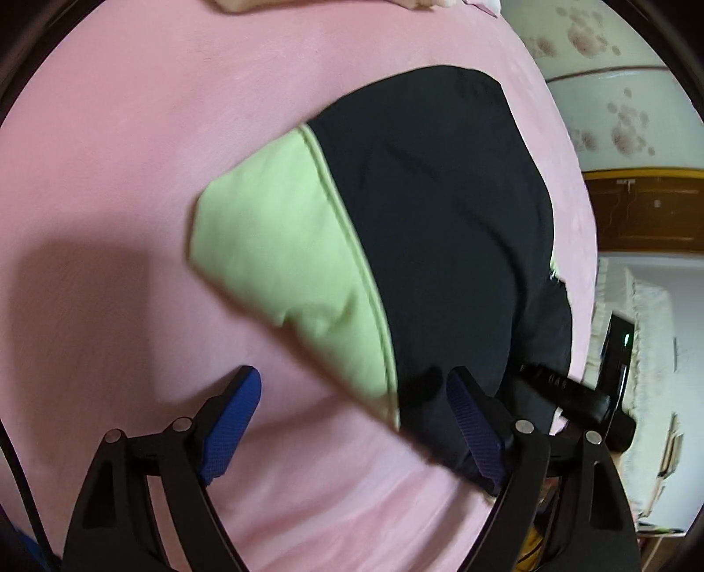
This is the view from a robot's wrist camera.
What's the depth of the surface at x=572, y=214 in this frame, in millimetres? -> 416 mm
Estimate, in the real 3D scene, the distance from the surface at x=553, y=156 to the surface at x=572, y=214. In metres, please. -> 0.14 m
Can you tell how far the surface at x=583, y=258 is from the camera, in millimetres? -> 472 mm
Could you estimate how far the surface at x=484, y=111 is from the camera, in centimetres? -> 17 cm
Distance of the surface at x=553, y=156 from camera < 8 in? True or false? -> false
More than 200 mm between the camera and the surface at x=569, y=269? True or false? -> true
